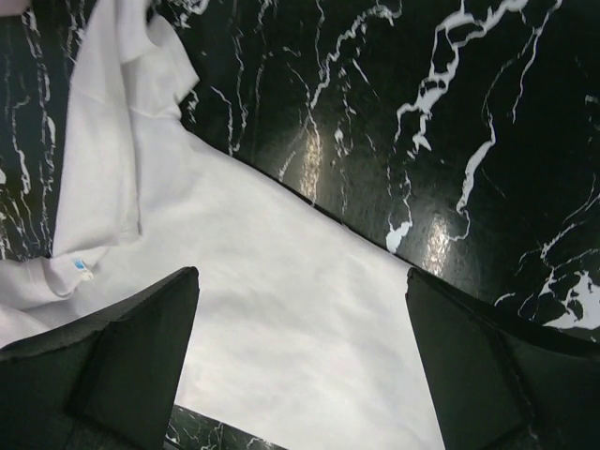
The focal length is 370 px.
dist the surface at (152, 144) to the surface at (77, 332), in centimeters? My estimate is 28.1cm.
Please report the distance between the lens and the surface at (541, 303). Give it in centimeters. Close to 24.1cm.
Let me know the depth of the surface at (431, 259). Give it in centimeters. 26.3cm.
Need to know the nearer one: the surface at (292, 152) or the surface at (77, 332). The closer one is the surface at (77, 332).
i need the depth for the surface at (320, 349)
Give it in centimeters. Roughly 32.7cm from the viewpoint.
